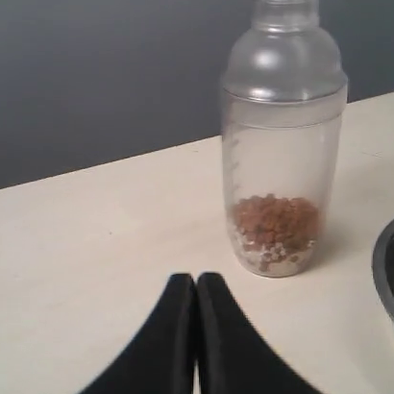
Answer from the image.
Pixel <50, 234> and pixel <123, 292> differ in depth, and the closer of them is pixel <123, 292>.
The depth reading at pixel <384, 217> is 17.5 inches.
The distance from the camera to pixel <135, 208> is 18.7 inches.
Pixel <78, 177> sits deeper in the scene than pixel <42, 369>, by 8.8 inches.
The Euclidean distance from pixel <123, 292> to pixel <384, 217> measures 9.8 inches.
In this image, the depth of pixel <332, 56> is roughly 11.6 inches.
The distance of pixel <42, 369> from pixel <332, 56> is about 10.8 inches.
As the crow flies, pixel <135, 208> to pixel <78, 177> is 4.0 inches.
